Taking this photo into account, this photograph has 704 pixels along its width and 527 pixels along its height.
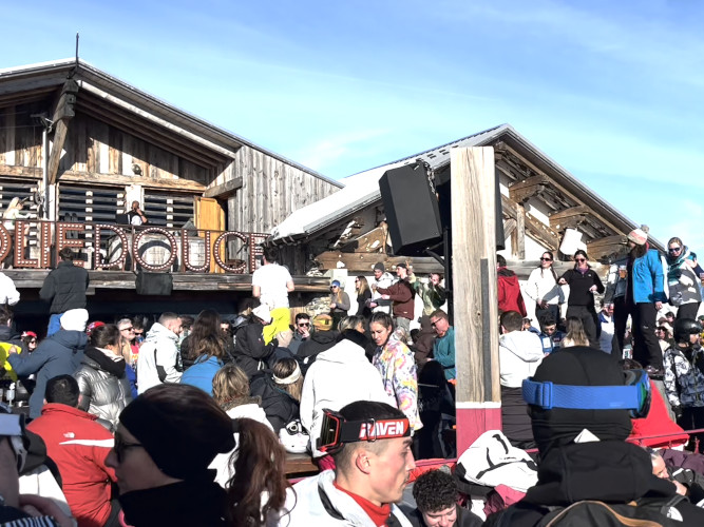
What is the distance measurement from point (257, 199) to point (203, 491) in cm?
1472

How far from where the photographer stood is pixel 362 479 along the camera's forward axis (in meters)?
3.08

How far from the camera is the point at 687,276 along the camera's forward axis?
434 inches

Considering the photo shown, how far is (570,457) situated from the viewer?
2221 mm

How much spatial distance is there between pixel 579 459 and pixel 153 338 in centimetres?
644

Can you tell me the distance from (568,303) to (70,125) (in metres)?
10.5

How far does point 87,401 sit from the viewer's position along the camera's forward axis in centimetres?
553

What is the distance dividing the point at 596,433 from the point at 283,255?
46.4ft

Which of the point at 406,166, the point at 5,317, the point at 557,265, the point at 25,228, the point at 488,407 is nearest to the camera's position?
the point at 488,407

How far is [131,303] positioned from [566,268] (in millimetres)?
9248

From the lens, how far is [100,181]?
669 inches

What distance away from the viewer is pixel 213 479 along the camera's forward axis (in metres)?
2.48

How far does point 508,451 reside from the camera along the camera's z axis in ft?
15.1

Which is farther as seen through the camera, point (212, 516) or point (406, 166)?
point (406, 166)

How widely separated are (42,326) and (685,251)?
11438mm

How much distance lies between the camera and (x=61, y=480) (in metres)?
3.92

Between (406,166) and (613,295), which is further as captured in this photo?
(613,295)

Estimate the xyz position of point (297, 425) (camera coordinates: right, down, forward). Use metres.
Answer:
(-0.43, 1.26, 6.45)

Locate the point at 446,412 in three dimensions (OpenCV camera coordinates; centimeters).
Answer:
(106, 167, 928)

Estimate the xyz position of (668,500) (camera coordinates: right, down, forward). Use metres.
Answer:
(0.85, 0.64, 2.23)

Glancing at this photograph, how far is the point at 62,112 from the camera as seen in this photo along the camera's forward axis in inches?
602

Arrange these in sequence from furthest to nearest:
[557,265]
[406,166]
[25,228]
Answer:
[557,265]
[25,228]
[406,166]

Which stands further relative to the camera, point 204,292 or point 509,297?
point 204,292
